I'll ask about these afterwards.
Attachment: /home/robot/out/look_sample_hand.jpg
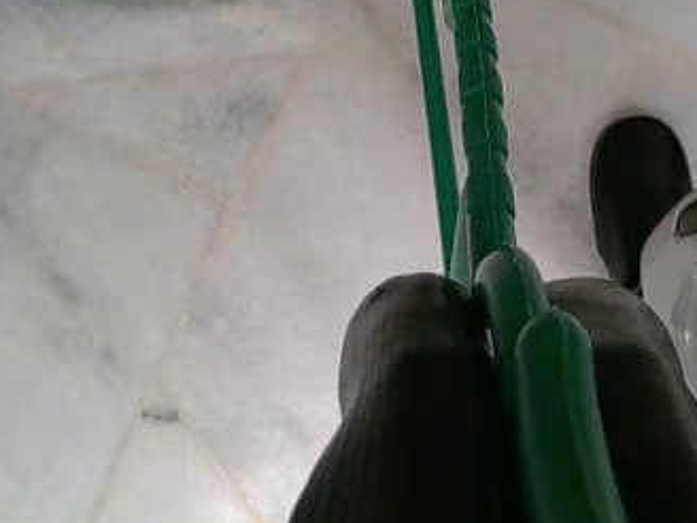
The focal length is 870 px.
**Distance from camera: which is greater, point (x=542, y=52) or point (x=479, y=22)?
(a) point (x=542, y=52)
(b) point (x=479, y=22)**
(a)

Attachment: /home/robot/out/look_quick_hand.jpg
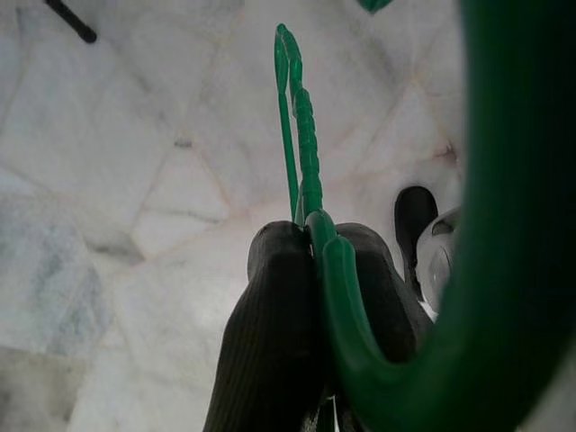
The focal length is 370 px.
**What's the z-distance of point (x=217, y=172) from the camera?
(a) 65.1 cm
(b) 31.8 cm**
(a)

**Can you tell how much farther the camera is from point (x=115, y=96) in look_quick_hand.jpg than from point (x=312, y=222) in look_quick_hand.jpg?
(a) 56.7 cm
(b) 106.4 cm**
(a)

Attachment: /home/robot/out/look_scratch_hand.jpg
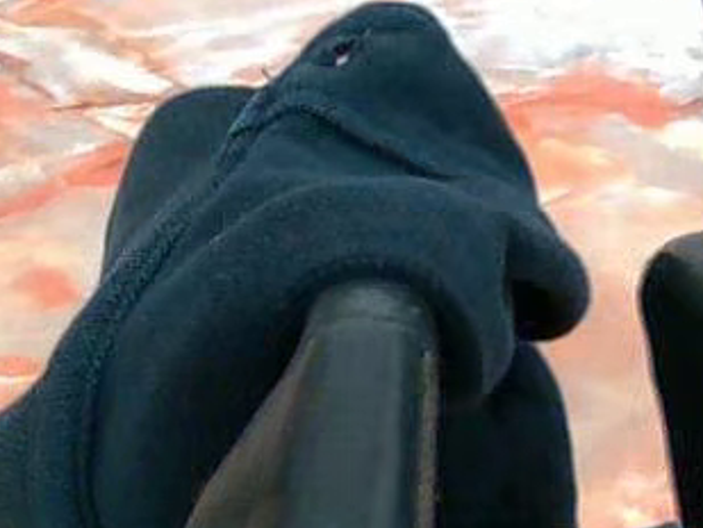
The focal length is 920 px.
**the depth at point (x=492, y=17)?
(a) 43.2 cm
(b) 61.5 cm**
(a)

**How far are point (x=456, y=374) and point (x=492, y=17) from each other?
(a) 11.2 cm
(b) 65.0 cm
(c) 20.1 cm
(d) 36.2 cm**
(d)

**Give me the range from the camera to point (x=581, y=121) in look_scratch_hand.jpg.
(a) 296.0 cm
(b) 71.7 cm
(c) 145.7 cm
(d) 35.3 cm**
(d)

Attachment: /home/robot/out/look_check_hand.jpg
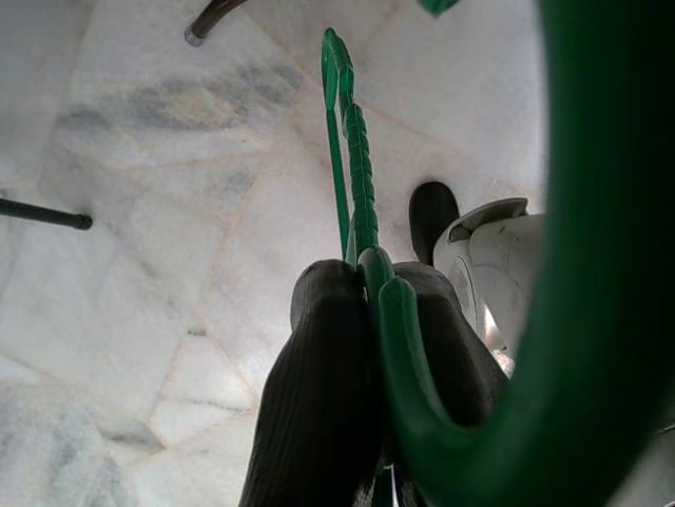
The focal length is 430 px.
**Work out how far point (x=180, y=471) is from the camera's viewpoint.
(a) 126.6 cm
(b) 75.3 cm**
(b)

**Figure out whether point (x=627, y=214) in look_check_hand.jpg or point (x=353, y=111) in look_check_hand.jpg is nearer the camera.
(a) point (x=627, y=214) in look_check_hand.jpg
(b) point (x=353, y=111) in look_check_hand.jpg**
(a)

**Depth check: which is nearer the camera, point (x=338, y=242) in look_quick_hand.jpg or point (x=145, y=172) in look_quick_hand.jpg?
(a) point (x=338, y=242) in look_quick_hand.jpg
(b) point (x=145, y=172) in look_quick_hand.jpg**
(a)

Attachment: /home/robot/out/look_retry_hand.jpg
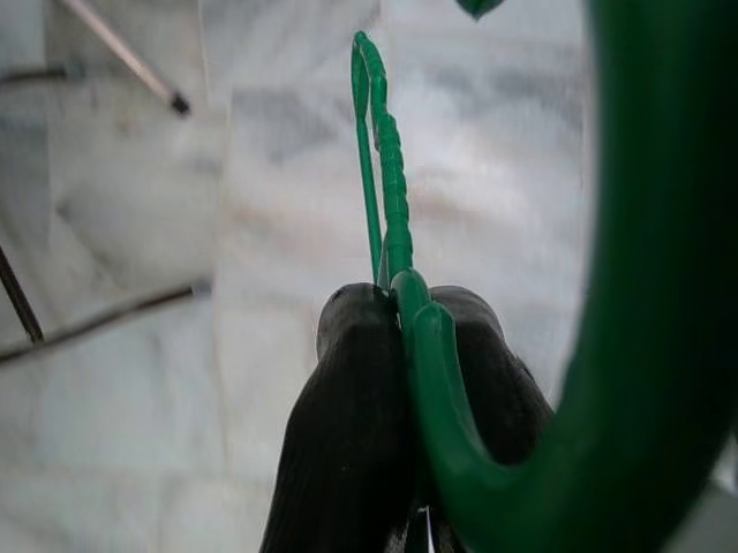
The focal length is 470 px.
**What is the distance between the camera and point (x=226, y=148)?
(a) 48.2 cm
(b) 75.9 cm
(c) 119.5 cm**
(b)

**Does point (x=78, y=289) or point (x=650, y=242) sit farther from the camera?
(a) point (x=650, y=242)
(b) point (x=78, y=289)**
(b)

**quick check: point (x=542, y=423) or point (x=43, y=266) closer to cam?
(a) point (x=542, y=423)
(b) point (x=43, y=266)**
(a)

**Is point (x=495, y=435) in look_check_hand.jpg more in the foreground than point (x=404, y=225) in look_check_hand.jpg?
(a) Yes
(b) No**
(a)

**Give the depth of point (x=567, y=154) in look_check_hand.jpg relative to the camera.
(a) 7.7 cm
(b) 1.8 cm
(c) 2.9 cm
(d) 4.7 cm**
(a)

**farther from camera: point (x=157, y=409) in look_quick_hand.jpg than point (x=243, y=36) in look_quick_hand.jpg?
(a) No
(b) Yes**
(b)

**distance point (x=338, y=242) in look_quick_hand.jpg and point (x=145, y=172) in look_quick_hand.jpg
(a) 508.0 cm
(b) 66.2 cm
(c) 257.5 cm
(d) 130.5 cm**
(b)

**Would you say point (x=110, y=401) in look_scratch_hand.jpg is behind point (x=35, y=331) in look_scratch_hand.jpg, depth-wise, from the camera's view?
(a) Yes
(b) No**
(b)

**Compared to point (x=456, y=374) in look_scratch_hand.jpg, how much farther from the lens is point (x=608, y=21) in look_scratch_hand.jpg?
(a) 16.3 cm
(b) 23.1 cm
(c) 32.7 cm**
(c)

